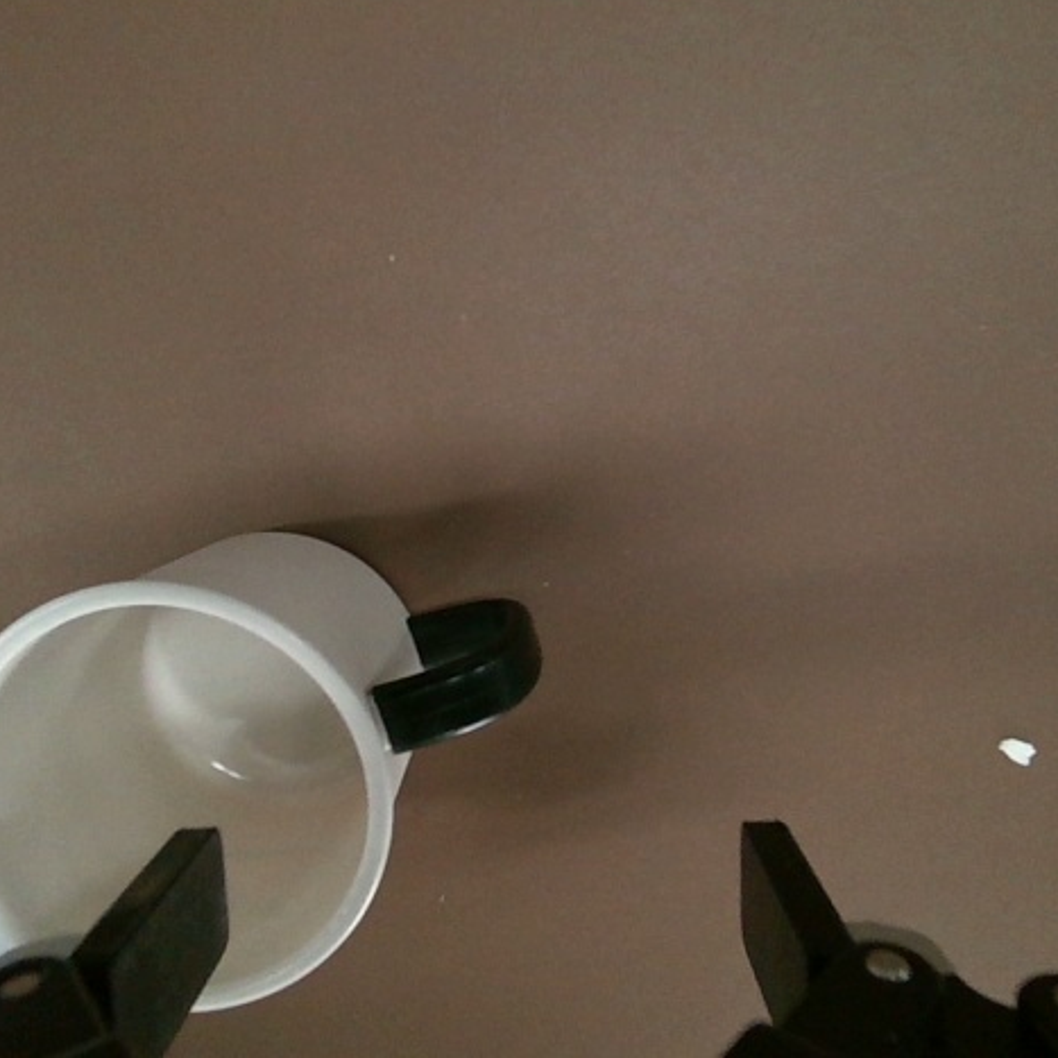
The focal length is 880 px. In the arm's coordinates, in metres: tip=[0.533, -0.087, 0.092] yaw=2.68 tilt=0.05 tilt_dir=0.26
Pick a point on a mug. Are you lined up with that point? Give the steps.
Mug: pixel (248, 689)
Where the gripper would land: (514, 670)
Error right in the picture: about -0.081 m
Error up in the picture: about -0.006 m
Picture right, in the arm's axes = (cos(yaw), sin(yaw)) = (cos(2.68), sin(2.68)) = (-0.895, 0.445)
Picture up, in the arm's axes = (-sin(yaw), cos(yaw)) = (-0.445, -0.895)
Move = error right * picture right + error up * picture up = -0.081 * (-0.895, 0.445) + (-0.006) * (-0.445, -0.895) = (0.075, -0.031) m
Target = tip + move = (0.533, -0.087) + (0.075, -0.031) = (0.608, -0.118) m
Distance to move = sqrt(0.075^2 + (-0.031)^2) = 0.081 m
Lined up (within 0.02 m)? 0.081 >= 0.02, so no
